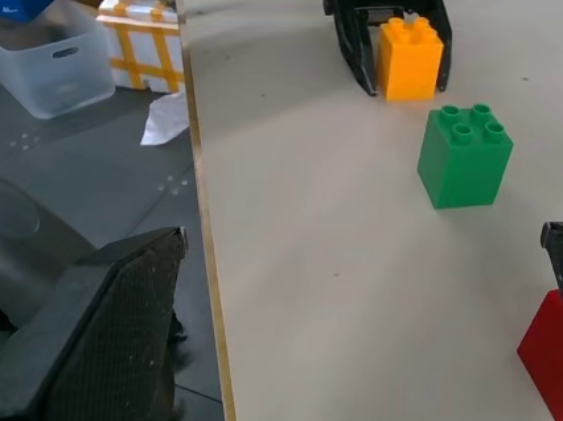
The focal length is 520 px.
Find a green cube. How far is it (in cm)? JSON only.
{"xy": [467, 148], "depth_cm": 23.6}
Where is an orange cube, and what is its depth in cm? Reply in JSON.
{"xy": [411, 45], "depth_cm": 30.7}
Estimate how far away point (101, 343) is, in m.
0.07
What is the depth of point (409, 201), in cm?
26.2
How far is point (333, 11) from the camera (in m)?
0.36
